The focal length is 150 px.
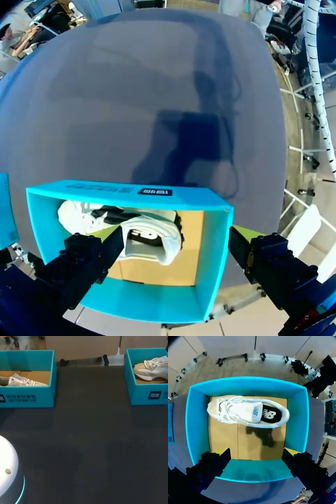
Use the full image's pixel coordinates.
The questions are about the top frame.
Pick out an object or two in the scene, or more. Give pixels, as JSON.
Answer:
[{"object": "sneaker", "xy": [150, 234]}]

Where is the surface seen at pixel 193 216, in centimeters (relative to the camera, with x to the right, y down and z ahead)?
(5.5, 11.0, 31.9)

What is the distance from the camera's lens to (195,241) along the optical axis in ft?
1.052

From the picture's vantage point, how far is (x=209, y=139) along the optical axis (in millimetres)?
317

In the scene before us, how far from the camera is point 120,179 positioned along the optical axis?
1.064 feet

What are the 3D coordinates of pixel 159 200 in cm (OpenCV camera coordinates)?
(-1.2, 4.4, 19.9)

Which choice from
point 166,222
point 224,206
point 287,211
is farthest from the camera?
point 287,211

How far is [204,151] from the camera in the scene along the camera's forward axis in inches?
12.54

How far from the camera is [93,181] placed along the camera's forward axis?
32.4 centimetres

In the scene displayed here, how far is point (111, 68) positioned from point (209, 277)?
1.800 feet

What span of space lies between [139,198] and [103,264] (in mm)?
137

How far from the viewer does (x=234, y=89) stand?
312mm

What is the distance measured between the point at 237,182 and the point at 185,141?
0.153 m

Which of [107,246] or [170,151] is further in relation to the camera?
[170,151]

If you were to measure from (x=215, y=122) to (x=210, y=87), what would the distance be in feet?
0.305

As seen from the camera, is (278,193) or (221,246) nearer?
(221,246)

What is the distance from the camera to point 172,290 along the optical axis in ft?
1.006

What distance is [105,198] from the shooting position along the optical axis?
190 millimetres
